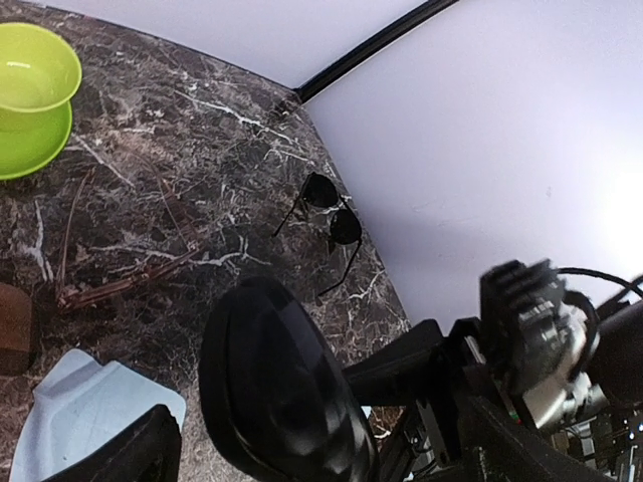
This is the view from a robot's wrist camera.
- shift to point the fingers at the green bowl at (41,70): 10.4 in to the left, 5.7 in up
